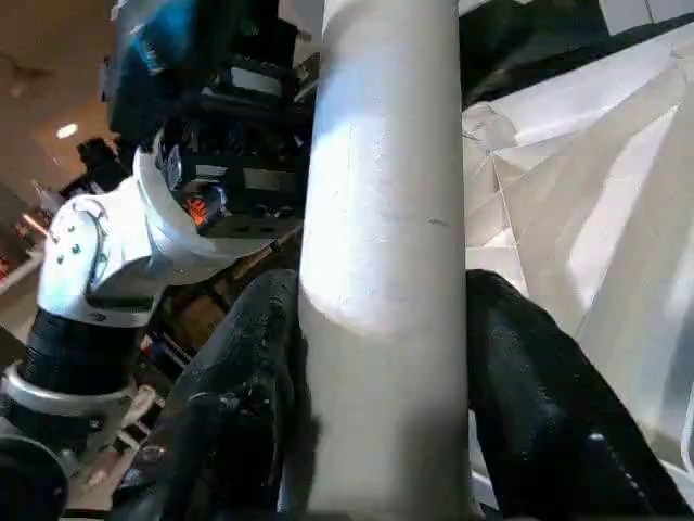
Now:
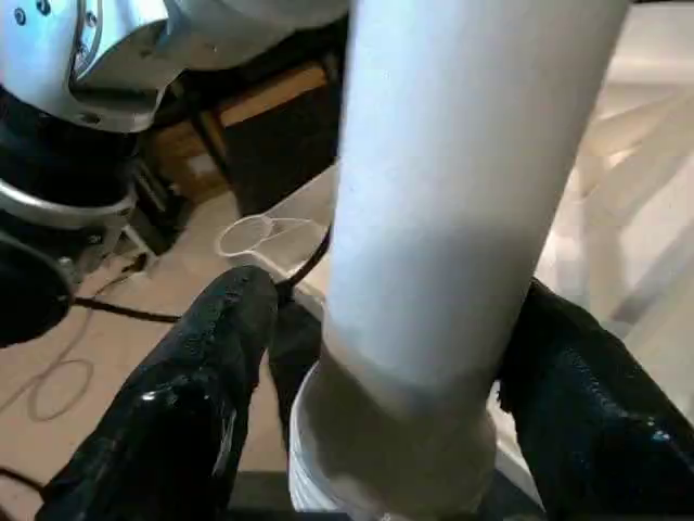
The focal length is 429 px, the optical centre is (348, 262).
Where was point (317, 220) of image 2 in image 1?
hidden
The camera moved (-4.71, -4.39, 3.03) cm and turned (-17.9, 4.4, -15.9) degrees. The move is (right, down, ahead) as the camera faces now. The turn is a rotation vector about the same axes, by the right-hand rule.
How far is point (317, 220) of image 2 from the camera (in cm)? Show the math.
In image 1: hidden, so can't triangulate
Estimated depth ≈ 42.1 cm
